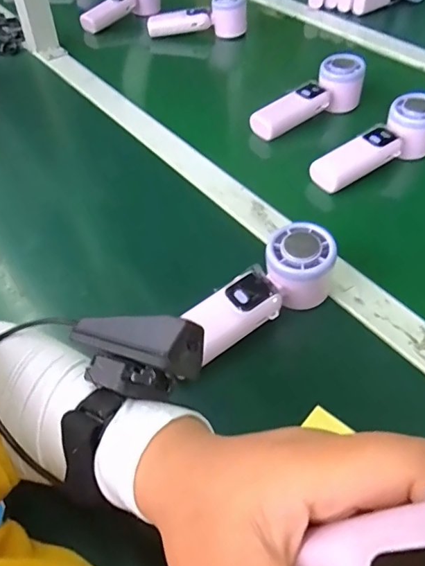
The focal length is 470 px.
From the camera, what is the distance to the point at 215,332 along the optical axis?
0.372m

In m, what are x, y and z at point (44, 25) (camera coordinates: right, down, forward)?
(-0.282, -0.432, 0.773)

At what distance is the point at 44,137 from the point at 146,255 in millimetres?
222

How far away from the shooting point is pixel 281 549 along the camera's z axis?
155mm

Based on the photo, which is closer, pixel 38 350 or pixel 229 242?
pixel 38 350

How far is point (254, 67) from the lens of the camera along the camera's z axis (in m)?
1.460

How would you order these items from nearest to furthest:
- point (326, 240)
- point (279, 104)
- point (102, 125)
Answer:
point (326, 240), point (279, 104), point (102, 125)

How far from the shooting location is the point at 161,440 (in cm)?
20.8

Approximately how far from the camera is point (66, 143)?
65.0 cm

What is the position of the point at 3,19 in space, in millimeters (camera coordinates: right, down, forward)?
(-383, -482, 838)

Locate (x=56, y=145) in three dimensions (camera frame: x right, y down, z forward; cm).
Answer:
(-21.7, -19.2, 64.5)

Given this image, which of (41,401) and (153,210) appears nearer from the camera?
(41,401)

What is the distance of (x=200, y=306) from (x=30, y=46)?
2.222 feet

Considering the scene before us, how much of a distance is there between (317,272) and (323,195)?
7.50 inches

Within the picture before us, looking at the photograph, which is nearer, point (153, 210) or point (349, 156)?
point (349, 156)

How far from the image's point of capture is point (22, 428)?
0.251 m

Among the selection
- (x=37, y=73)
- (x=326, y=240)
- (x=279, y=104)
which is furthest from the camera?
(x=37, y=73)

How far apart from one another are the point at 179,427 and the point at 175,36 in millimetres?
781

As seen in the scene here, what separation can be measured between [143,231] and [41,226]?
13.0 cm

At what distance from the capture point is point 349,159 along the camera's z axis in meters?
0.519

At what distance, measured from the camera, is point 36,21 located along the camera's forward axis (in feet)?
2.547

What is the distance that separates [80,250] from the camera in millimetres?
615
